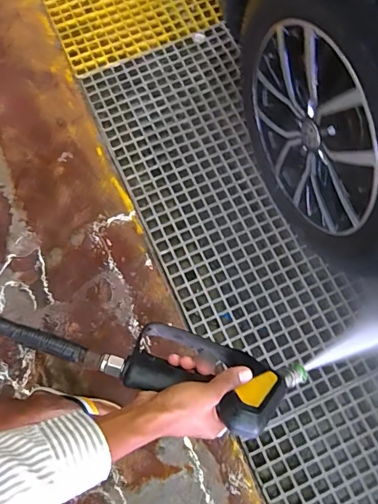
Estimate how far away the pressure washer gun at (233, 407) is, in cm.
49.9
